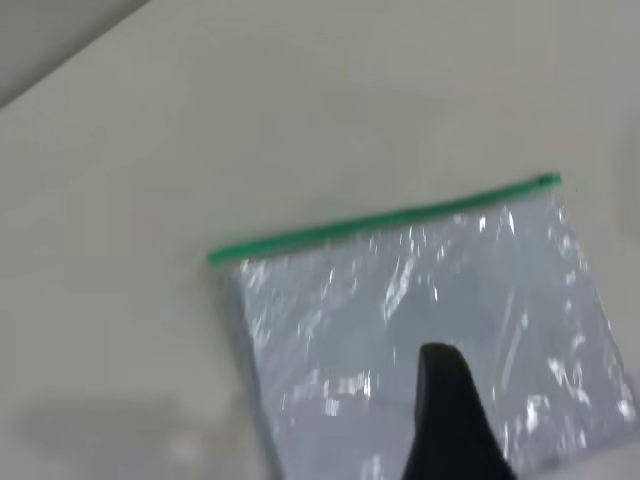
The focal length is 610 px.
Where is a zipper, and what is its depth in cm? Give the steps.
Location: (379, 223)
Endpoints: (208, 259), (560, 180)
Apparent size = √((560 - 208)² + (259 - 180)²) = 361 px
Real size ≈ 27.7 cm
Distance from the camera = focal length × real size / apparent size = 610 × 27.7 / 361 = 46.8 cm
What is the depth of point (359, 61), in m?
0.49
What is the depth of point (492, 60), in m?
0.50
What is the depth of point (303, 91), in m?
0.49
